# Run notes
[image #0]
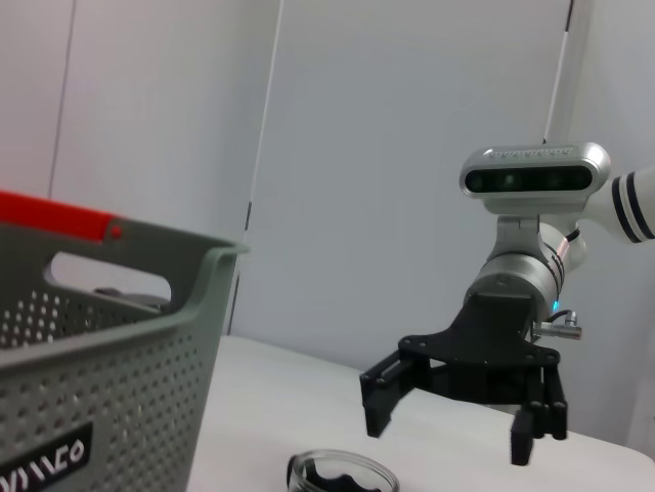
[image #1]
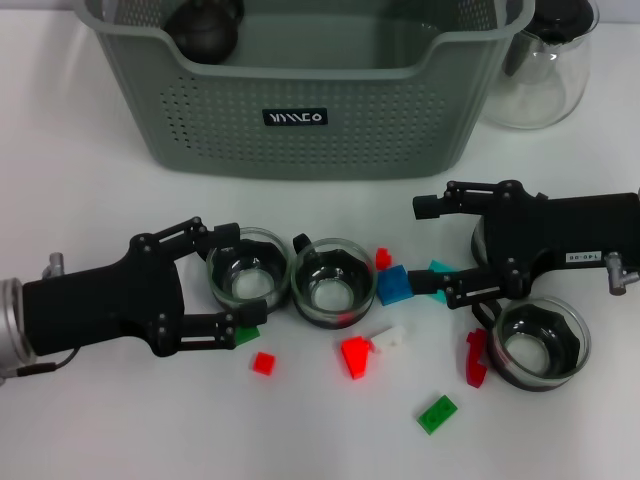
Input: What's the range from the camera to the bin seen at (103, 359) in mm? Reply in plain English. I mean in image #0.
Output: It's about 285 millimetres away.
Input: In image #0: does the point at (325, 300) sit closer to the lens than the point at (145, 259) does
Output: no
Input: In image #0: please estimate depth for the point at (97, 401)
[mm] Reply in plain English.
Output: I'd say 288 millimetres.
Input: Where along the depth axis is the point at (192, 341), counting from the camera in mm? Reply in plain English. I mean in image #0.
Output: I'd say 360 millimetres.
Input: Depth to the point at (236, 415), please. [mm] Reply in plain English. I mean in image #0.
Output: The camera is 625 millimetres from the point at (236, 415).
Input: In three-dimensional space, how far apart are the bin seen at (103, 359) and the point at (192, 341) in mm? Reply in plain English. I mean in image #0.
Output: Looks like 79 millimetres.
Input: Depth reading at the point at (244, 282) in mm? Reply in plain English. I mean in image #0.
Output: It's about 938 millimetres away.
